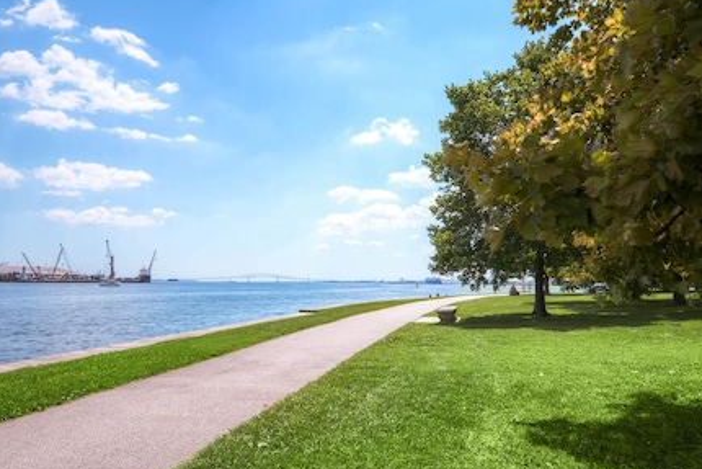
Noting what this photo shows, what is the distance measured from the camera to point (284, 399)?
8.40m

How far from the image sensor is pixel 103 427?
22.3ft

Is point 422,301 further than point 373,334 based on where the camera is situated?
Yes

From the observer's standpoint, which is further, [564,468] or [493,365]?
[493,365]

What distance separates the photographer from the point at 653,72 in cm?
442

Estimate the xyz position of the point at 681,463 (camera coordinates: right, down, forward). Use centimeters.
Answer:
(326, 230, 575)

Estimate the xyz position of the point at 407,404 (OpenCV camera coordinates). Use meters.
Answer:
(0.80, 2.49, 7.98)

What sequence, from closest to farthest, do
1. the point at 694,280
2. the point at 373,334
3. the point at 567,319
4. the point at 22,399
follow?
the point at 694,280
the point at 22,399
the point at 373,334
the point at 567,319

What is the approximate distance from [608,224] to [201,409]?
20.2ft

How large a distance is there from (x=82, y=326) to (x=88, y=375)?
90.5 ft

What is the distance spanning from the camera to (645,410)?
7.74 m

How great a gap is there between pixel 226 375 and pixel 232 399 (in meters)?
2.26

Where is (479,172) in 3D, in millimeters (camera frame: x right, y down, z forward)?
(861, -414, 3962)

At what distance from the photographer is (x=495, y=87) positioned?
88.7 feet

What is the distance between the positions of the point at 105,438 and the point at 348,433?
3008 millimetres

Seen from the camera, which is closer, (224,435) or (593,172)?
(593,172)

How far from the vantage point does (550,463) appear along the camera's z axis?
5637mm

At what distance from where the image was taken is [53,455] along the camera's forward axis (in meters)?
5.64

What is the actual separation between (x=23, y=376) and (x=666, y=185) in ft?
37.5

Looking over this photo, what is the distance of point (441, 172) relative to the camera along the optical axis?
1053 inches

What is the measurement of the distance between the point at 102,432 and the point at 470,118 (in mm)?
22466

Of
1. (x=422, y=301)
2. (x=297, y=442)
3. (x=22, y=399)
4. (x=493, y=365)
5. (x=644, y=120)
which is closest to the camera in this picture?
(x=644, y=120)

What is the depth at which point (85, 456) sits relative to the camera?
221 inches
